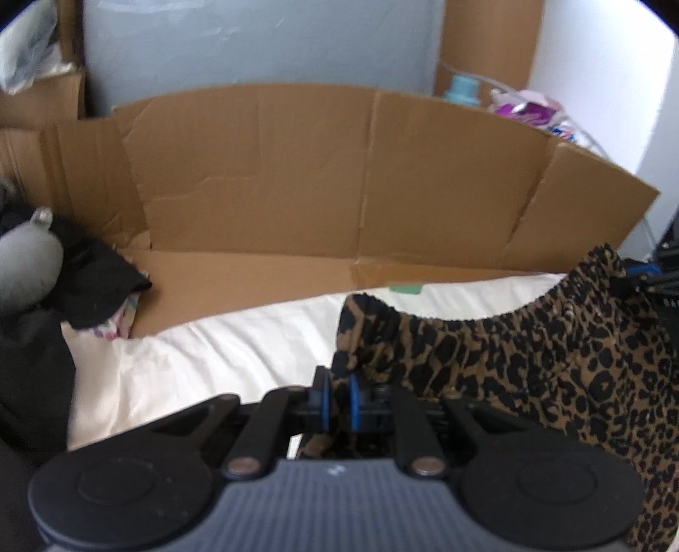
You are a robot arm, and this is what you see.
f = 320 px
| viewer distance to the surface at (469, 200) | 14.9 inches |
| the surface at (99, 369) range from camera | 9.2 inches |
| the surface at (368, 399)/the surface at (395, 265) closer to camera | the surface at (368, 399) |
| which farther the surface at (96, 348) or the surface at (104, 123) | the surface at (104, 123) |
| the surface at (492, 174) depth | 13.6 inches |
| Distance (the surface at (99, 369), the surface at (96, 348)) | 0.9 inches |
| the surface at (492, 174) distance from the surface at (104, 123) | 20.9 inches |
